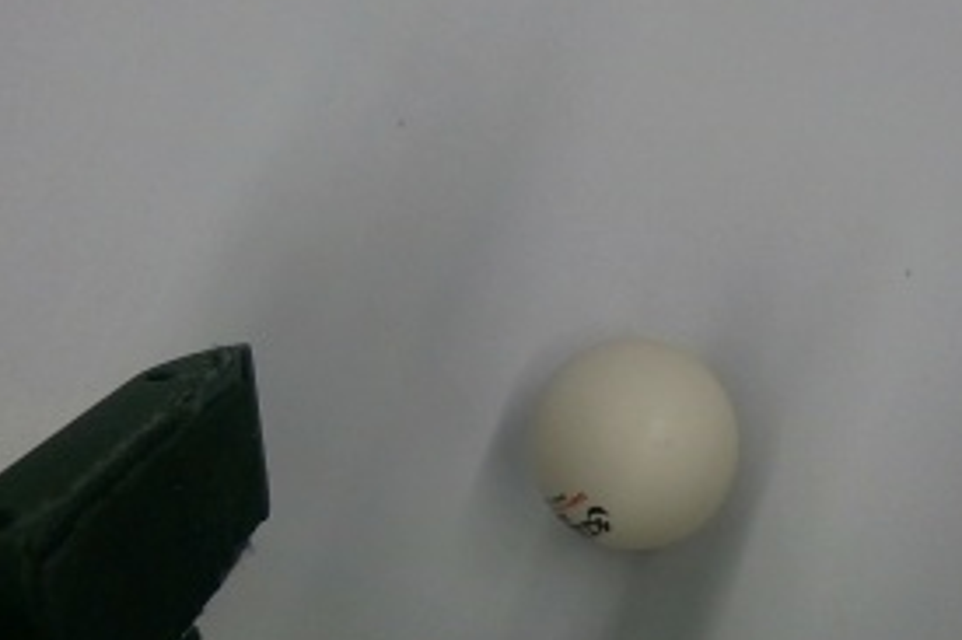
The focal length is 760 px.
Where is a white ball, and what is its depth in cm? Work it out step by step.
Pixel: (634, 417)
Edge pixels: (634, 340), (634, 547)
Size in the image = 547 - 340 = 207 px
True size: about 3.7 cm
Distance = focal length * true size / size in the image = 760 * 3.7 / 207 = 13.6 cm
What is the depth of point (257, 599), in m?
0.17
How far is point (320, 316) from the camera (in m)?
0.18
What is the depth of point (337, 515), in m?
0.17
